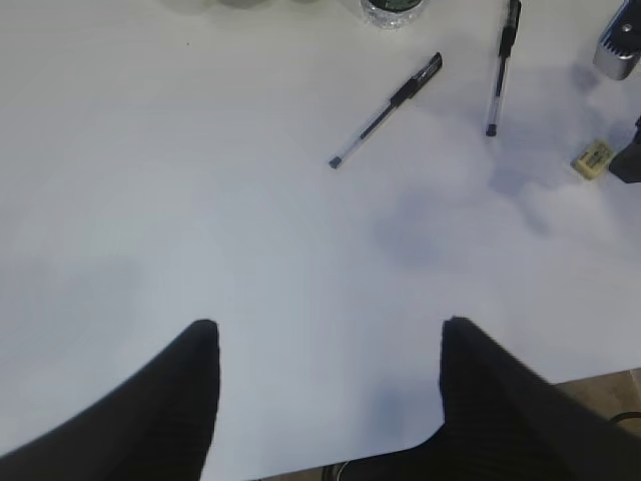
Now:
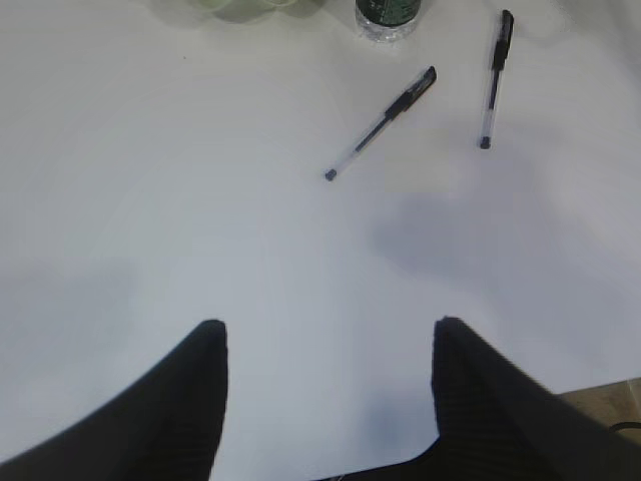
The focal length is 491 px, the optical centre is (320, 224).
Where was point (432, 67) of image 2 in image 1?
[438, 53]
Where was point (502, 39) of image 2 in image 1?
[509, 25]
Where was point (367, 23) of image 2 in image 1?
[372, 9]
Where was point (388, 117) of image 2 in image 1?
[393, 104]
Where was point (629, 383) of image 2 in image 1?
[632, 373]
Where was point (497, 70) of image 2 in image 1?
[503, 57]
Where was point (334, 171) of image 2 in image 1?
[338, 159]
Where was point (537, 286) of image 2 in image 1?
[542, 274]
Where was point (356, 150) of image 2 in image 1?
[360, 138]
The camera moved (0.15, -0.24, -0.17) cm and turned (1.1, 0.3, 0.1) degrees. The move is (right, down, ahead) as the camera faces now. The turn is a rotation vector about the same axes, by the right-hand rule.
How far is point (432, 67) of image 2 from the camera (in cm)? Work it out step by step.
Same point in image 1: (438, 53)
Lens distortion: small
Corrected for the turn = (438, 53) rotated by (-1.1, -0.3, -0.1) degrees = (434, 64)
Shift in y = 64 - 67 = -3 px, too small to triangulate
Depth by eye ≈ 46.6 cm
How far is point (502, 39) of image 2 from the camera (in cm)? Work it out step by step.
Same point in image 1: (509, 25)
Lens distortion: small
Corrected for the turn = (509, 25) rotated by (-1.1, -0.3, -0.1) degrees = (504, 36)
Shift in y = 36 - 39 = -3 px, too small to triangulate
Depth by eye ≈ 47.8 cm
